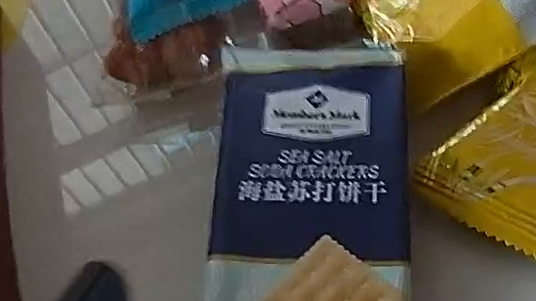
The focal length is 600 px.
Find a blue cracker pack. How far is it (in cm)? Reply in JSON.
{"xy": [308, 238], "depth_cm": 14.9}
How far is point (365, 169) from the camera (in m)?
0.159
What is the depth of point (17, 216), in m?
0.184
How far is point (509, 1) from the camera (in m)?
0.181
